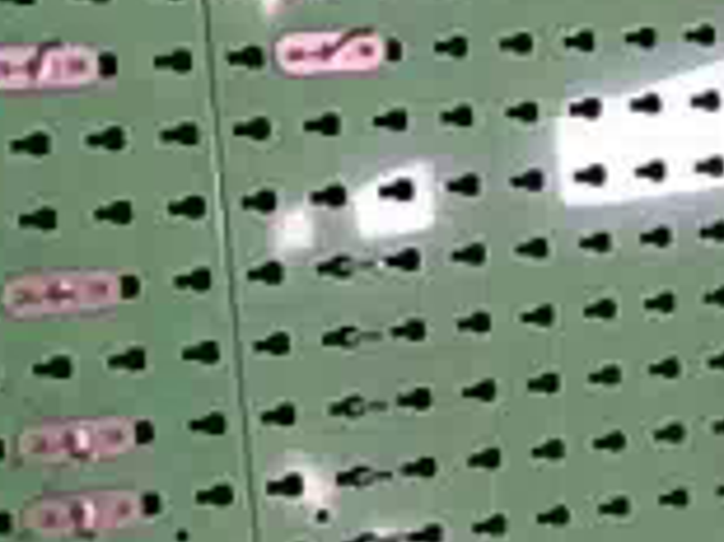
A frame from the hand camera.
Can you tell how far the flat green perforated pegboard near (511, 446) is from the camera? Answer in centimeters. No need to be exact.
Approx. 73 cm
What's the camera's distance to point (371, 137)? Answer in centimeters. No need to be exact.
Approx. 71 cm
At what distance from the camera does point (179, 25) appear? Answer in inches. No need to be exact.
Approx. 26 in
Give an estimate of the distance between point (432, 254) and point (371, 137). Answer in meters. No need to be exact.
Approx. 0.09 m
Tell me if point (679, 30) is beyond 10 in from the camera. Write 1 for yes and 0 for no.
1
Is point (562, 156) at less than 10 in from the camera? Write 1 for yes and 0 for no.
0
